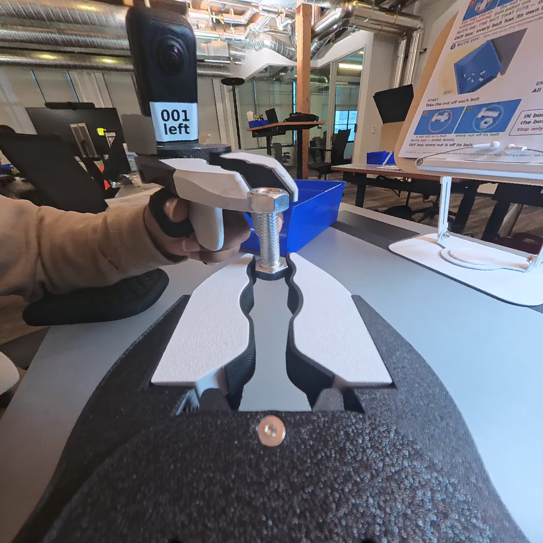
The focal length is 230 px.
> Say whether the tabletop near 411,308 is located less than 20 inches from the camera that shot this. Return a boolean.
true
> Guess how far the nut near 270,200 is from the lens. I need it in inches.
3.8 inches
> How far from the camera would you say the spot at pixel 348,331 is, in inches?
3.1 inches
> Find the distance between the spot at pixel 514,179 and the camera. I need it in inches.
11.4 inches
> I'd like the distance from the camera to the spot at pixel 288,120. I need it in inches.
122.0 inches
